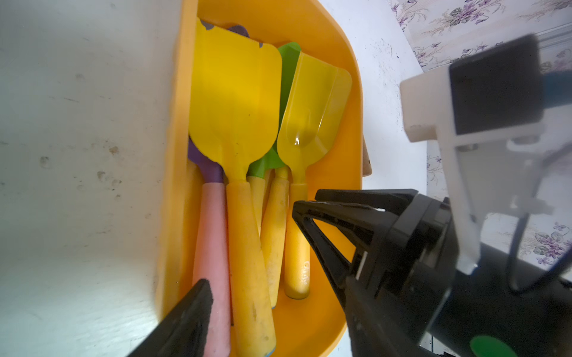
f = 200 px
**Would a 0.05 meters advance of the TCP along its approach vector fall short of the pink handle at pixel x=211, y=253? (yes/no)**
No

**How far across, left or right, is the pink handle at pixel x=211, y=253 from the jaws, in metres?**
0.047 meters to the left, roughly.

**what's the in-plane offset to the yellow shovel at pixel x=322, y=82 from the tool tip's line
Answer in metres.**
0.037 meters to the right and 0.077 meters up in the gripper frame.

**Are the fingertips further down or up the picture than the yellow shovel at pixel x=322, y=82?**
The fingertips are further down in the picture.

